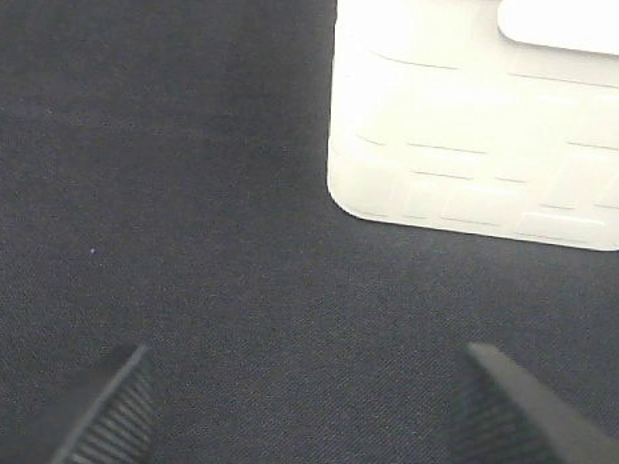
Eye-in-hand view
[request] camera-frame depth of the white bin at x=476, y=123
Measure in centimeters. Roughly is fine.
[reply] around 37 centimeters
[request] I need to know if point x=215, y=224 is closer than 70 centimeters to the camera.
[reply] yes
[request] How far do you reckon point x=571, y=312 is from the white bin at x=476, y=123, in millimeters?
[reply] around 147 millimeters
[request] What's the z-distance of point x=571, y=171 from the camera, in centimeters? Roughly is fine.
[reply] around 39 centimeters
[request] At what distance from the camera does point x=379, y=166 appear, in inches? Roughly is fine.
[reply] around 16 inches
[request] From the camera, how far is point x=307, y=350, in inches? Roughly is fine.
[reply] around 16 inches
